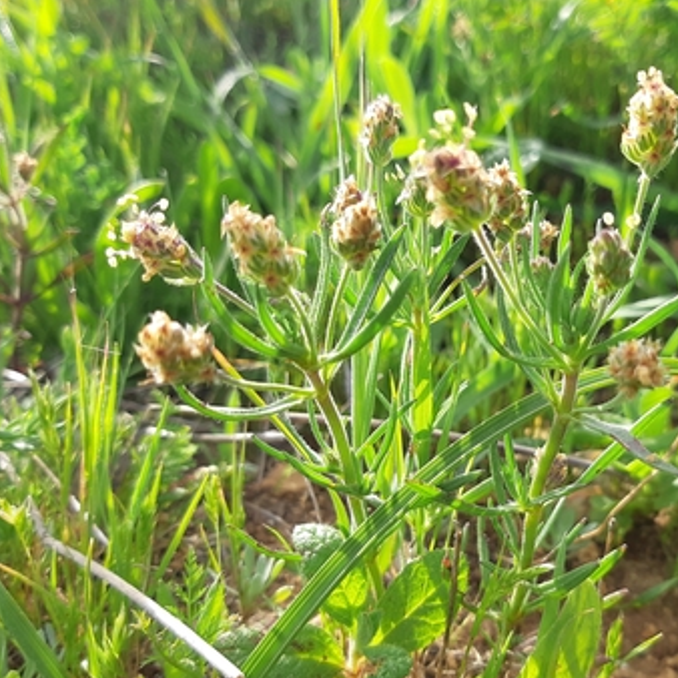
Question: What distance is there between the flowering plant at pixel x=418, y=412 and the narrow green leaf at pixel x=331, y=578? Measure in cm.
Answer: About 3.1 centimeters, straight-line.

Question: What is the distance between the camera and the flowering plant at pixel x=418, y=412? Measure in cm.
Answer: The depth is 22.1 centimeters.

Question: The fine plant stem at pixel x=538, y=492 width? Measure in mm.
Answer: I'd say 2 millimeters.

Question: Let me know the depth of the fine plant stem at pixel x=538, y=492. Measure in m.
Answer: Approximately 0.214 meters.

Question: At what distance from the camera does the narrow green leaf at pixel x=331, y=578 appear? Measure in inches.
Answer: About 8.0 inches from the camera.

